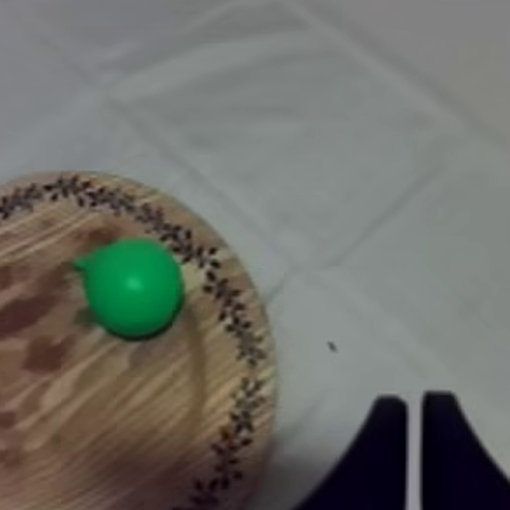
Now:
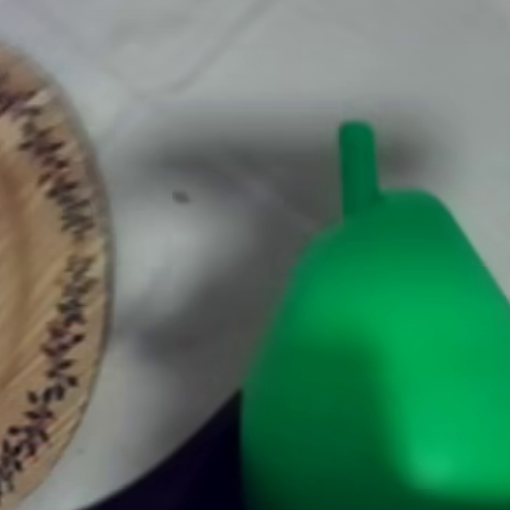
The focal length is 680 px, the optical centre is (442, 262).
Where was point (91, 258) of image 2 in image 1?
[262, 381]
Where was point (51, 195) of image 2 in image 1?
[229, 329]
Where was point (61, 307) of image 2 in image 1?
[233, 416]
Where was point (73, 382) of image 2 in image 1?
[240, 476]
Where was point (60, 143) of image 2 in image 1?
[238, 291]
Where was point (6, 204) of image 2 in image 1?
[187, 331]
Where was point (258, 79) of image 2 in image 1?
[391, 266]
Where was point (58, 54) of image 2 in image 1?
[233, 225]
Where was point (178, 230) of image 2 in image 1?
[330, 371]
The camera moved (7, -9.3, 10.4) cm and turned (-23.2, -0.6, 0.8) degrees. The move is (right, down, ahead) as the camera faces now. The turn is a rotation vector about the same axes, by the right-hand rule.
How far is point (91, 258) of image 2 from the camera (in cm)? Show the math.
Same point in image 1: (262, 381)
Lens distortion: too large to triangulate
Estimated depth ≈ 31.9 cm
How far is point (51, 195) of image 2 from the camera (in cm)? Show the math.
Same point in image 1: (229, 329)
Lens distortion: too large to triangulate
Estimated depth ≈ 31.6 cm
